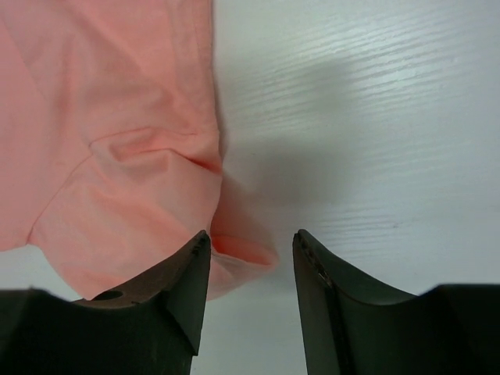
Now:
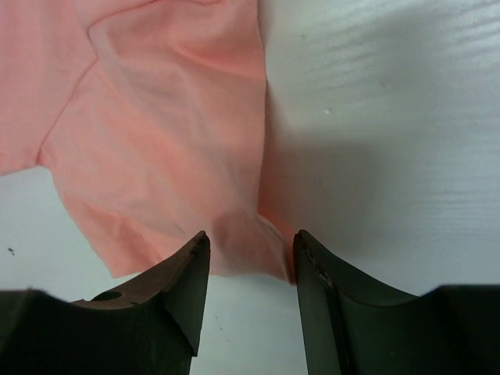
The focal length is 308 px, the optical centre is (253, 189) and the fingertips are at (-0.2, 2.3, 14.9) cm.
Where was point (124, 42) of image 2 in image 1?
[121, 151]
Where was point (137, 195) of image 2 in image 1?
[127, 257]
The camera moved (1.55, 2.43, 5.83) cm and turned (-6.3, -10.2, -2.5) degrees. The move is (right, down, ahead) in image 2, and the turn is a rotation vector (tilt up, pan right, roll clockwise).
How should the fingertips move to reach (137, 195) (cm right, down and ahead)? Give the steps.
In image 1: (127, 257)
Lens distortion: small
Corrected for the turn = (127, 257) rotated by (6.3, 10.2, 2.5) degrees = (187, 215)
Parallax in x = 187 − 137 = 50 px
Pixels from centre = 187 − 253 = -66 px
Depth = (focal length × move right − pixels from centre × move ahead) / parallax = (308 × 1.55 − (-66) × 5.83) / 50 = (477.4 − (-384.78)) / 50 = 862.18 / 50 = 17.2 cm
Right of the camera = (x − centre x) × depth / focal length = (137 − 253) × 17.2 / 308 = -6.5 cm
Down from the camera = (y − centre y) × depth / focal length = (195 − 189) × 17.2 / 308 = 0.3 cm
Offset = (right, down, depth) − fingertips = (-6.5, 0.3, 17.2) − (-0.2, 2.3, 14.9) = (-6.3, -2.0, 2.3) cm
Would the fingertips close on that exact spot? no
